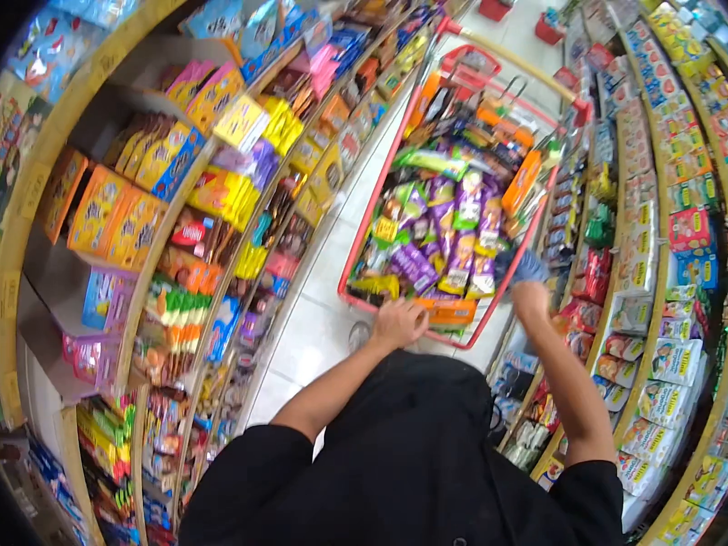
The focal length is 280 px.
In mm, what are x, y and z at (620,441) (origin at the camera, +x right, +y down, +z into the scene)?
(680, 462, 403)

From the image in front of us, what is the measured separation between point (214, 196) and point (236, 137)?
0.141m

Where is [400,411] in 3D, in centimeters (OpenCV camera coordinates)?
(5.2, 20.4, 37.7)

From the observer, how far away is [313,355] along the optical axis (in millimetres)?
1253

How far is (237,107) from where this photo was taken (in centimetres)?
35.4

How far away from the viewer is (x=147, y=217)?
0.299m

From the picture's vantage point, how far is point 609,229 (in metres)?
0.853

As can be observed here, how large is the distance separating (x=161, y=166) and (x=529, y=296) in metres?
0.626

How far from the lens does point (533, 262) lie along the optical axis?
0.547 meters

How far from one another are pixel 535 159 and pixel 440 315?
401 millimetres

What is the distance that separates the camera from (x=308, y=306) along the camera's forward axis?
126.1 cm

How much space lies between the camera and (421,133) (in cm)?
59.9

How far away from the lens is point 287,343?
4.046 ft

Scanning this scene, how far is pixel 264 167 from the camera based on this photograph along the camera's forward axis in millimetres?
511

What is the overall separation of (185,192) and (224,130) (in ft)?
0.361

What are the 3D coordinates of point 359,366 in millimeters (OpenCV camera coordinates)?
(-10, 163, 473)
